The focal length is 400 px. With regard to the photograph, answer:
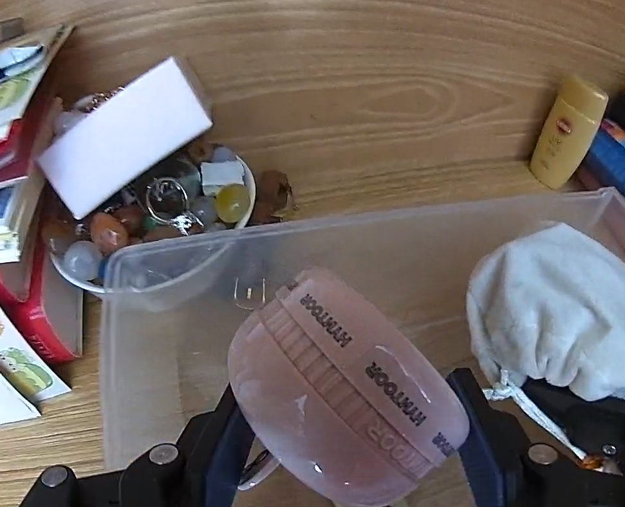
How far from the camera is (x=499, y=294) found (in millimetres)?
109

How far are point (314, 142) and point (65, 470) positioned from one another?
232 millimetres

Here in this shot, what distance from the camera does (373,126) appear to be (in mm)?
260

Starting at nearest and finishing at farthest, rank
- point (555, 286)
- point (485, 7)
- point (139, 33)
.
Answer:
point (555, 286)
point (139, 33)
point (485, 7)

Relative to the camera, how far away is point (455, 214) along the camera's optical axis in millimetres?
156

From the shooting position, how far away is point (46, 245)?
151 millimetres

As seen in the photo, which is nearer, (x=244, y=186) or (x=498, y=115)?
(x=244, y=186)

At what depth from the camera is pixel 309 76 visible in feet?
0.724

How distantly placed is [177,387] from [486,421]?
14.3cm

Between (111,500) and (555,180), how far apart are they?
36.6 cm

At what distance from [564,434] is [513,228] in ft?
0.359

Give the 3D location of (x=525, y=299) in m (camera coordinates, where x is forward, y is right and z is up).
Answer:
(0.103, 0.062, -0.013)

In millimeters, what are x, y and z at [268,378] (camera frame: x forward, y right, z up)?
(75, -9, -24)

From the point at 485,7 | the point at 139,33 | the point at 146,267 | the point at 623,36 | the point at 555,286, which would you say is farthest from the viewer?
the point at 623,36

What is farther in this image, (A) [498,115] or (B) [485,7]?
(A) [498,115]

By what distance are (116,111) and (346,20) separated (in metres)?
0.140

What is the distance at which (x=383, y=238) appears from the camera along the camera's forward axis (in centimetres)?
15.8

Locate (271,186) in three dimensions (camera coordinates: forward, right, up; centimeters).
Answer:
(24.8, -2.6, 4.2)

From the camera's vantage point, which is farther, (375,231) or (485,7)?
(485,7)

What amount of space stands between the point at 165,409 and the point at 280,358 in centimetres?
12.1

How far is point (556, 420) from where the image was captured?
0.329ft

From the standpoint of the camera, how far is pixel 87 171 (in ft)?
0.459

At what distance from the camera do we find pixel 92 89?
0.179 meters
